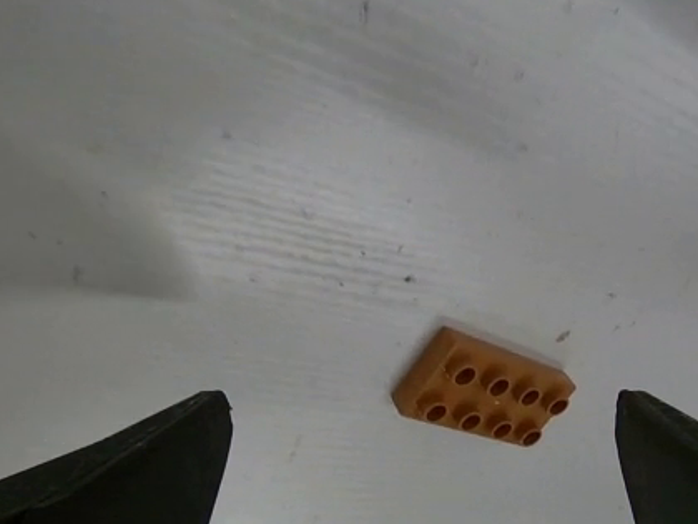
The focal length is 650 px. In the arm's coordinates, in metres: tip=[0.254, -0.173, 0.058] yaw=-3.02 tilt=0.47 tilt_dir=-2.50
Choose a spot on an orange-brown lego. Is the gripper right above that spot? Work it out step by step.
Orange-brown lego: at (466, 383)
Spot straight below the gripper: (352, 295)
Gap right in the image ≈ 0.032 m
Gap up in the image ≈ -0.038 m
Image right, in the arm's axes = (cos(yaw), sin(yaw)) = (cos(-3.02), sin(-3.02)) = (-0.993, -0.121)
Image up, in the arm's axes = (-sin(yaw), cos(yaw)) = (0.121, -0.993)
Move = gap right × image right + gap up × image up = 0.032 × (-0.993, -0.121) + (-0.038) × (0.121, -0.993) = (-0.036, 0.034) m
New position = tip + move = (0.254, -0.173) + (-0.036, 0.034) = (0.218, -0.139) m
Length of the move = √((-0.036)² + 0.034²) = 0.050 m
Lined up (within 0.02 m)? 0.050 ≥ 0.02, so no
